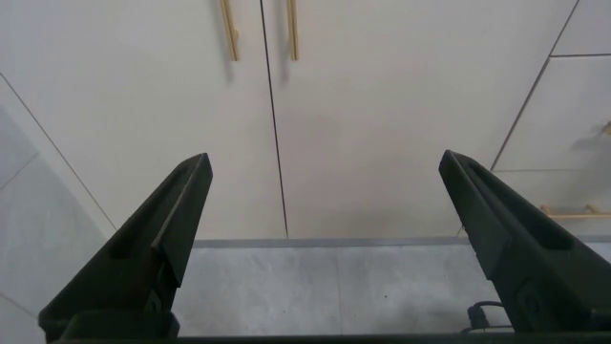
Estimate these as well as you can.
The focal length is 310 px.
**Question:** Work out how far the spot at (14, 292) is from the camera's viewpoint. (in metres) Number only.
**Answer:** 0.499

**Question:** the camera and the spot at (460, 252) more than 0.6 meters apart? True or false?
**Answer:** true

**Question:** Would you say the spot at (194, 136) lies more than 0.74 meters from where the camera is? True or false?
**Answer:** false

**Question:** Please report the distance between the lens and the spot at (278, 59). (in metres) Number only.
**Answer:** 0.425

